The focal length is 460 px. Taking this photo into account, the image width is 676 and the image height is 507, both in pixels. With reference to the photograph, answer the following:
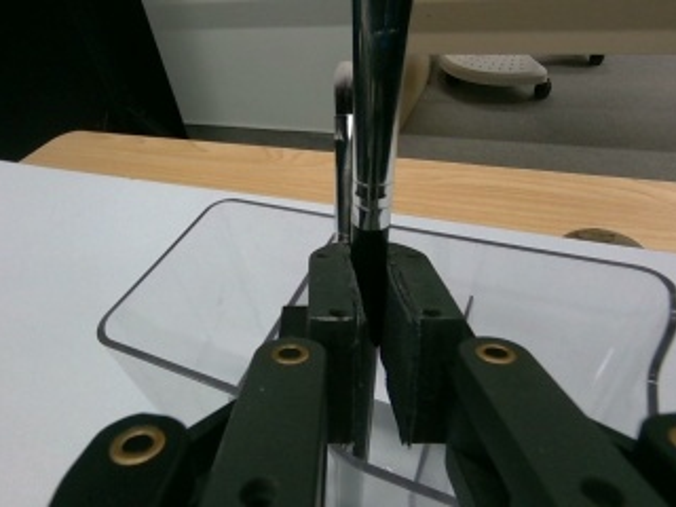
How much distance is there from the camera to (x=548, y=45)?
1.148 meters

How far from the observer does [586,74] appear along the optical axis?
172.6cm

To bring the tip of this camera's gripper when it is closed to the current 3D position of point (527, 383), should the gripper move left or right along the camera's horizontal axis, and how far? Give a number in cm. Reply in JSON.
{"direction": "right", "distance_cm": 2.0}

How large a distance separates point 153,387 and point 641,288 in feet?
0.417

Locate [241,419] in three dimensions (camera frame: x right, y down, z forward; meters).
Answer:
(-0.012, 0.020, 0.056)

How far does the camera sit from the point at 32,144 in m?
1.196

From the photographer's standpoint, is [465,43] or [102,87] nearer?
[465,43]

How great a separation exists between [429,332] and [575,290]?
0.066 m

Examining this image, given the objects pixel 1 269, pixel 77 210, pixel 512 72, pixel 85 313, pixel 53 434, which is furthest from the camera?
pixel 512 72

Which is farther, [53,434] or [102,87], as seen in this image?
[102,87]

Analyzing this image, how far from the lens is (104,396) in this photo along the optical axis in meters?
0.222

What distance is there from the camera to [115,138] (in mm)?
486

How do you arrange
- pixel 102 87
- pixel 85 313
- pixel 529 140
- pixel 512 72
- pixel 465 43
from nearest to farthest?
1. pixel 85 313
2. pixel 465 43
3. pixel 102 87
4. pixel 529 140
5. pixel 512 72

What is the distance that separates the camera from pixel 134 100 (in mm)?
1404

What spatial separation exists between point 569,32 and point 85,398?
1.272m

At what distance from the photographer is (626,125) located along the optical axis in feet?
4.748

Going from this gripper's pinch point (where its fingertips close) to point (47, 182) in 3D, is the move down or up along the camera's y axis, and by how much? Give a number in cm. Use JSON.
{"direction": "up", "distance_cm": 6.8}

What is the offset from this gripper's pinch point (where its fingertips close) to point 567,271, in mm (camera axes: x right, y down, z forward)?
(54, -2, 7)

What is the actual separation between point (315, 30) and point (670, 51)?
86.5 cm

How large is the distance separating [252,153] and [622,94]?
163.9 centimetres

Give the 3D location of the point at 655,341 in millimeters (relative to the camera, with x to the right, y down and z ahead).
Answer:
(72, 20, 105)

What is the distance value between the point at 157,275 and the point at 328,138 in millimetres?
1430

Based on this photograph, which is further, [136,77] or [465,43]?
[136,77]

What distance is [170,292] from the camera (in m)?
0.134

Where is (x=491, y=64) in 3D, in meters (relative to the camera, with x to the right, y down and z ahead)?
(0.531, -0.658, 1.606)

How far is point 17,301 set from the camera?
0.283 m

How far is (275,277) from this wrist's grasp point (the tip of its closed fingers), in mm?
56
